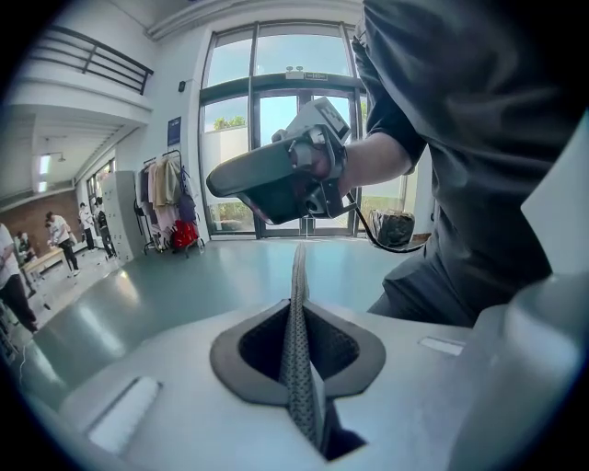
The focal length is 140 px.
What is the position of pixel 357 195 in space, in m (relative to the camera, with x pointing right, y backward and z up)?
(1.037, -2.100, 0.620)

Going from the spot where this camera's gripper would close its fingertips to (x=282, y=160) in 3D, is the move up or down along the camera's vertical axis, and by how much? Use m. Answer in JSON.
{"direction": "up", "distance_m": 0.128}

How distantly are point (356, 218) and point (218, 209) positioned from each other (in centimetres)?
238.2

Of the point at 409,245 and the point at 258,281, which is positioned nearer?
the point at 258,281

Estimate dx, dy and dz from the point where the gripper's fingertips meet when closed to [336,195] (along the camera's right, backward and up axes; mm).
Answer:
(49, -69, 105)

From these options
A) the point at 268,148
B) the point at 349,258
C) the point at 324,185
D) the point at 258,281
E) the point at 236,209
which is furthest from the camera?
the point at 236,209

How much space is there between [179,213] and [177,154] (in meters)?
0.864

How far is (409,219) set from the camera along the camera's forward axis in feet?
5.588

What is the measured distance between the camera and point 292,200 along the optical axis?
0.183 m

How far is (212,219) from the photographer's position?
2.318m

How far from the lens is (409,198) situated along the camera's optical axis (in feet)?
6.393

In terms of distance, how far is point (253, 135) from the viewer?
180.1 cm

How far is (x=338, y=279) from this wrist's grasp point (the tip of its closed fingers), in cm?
137.1

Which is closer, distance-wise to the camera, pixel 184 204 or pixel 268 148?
pixel 268 148

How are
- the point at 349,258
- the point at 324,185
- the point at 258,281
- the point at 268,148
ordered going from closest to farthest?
the point at 268,148 < the point at 324,185 < the point at 258,281 < the point at 349,258

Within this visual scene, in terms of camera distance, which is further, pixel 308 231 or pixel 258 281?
pixel 308 231

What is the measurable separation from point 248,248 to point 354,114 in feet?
8.729

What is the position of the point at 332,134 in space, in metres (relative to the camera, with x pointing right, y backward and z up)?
(0.047, -0.144, 0.120)

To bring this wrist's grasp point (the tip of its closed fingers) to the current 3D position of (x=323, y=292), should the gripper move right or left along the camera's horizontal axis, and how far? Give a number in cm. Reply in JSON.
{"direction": "right", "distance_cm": 26.0}

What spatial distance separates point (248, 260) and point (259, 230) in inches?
27.99

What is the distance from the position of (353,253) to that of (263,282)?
4.075 feet

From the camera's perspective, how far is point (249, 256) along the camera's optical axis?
5.880 ft

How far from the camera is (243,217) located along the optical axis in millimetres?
2297

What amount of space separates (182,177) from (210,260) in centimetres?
123.9

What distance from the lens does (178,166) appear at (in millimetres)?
1499

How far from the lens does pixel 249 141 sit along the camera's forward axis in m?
1.806

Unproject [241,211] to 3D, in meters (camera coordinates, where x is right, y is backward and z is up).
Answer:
(-0.889, -2.260, 0.381)
